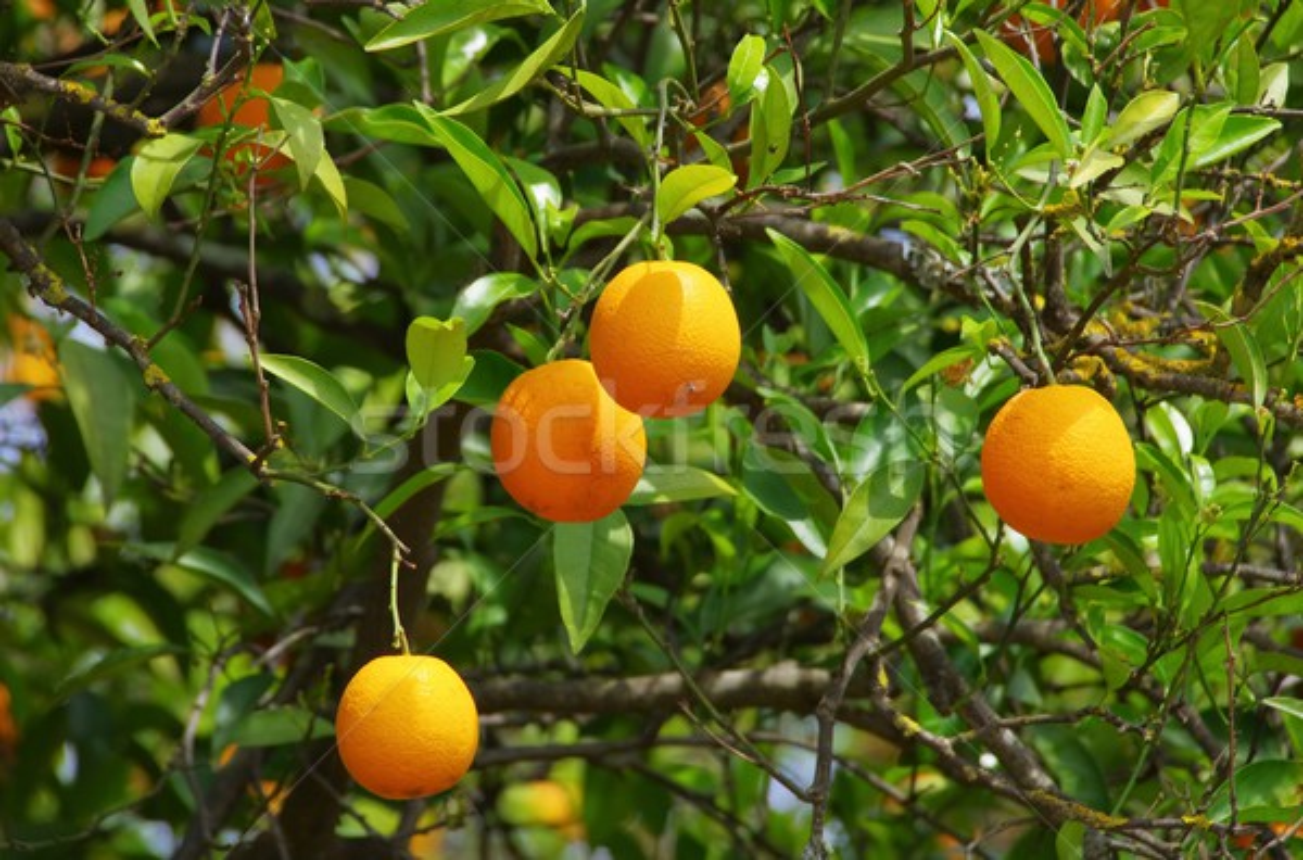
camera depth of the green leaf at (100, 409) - 159 cm
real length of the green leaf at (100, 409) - 9 cm
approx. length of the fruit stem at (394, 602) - 5 cm
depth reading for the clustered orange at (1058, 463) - 120 cm
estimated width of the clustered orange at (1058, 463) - 7 cm
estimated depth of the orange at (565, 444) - 123 cm
